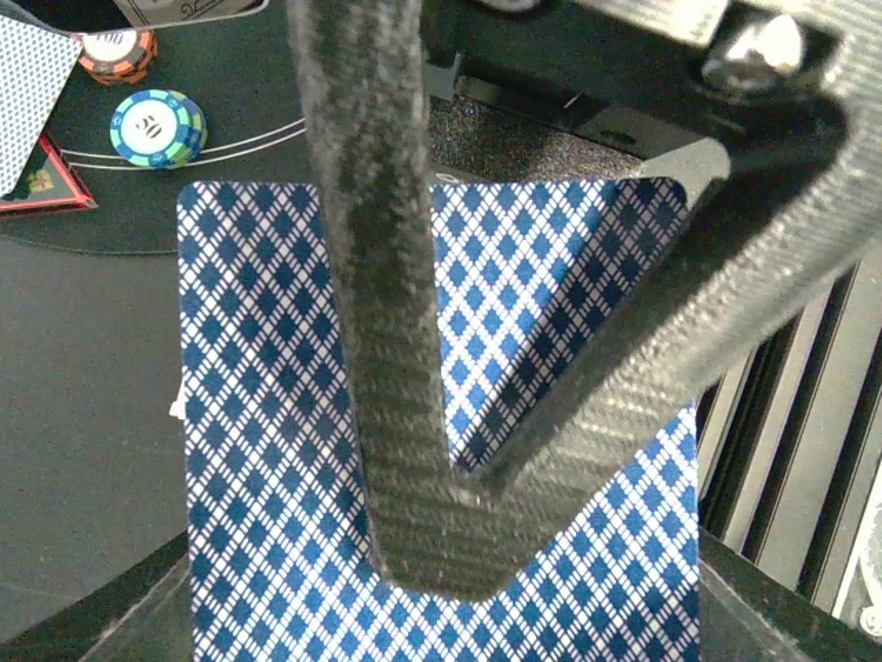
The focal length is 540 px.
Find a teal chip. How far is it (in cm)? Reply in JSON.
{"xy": [157, 127], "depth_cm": 26.8}
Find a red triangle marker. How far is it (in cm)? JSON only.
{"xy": [42, 179], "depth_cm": 27.0}
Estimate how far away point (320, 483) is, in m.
0.064
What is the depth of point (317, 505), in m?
0.064
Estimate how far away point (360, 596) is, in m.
0.065
